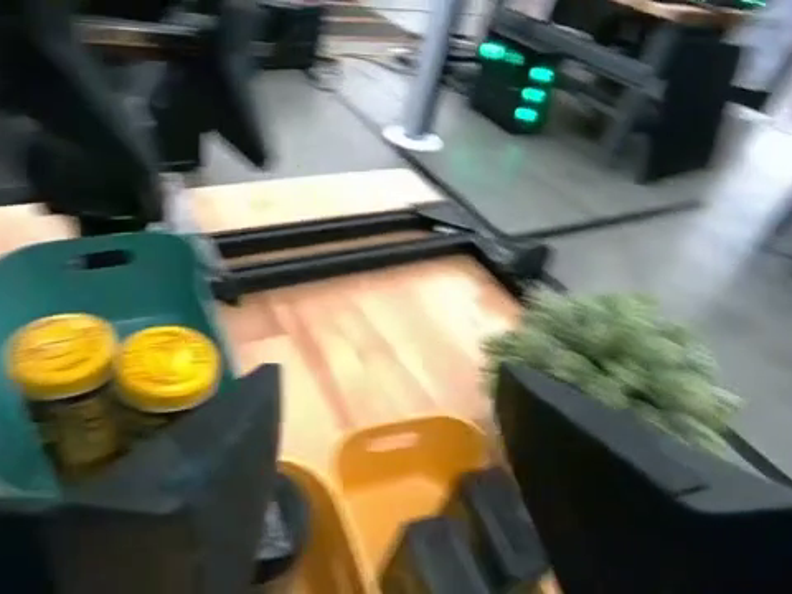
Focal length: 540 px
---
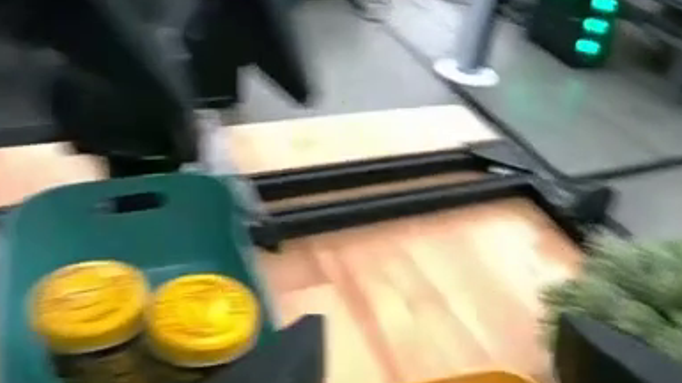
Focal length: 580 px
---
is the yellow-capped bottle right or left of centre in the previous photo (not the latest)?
left
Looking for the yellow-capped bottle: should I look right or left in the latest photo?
left
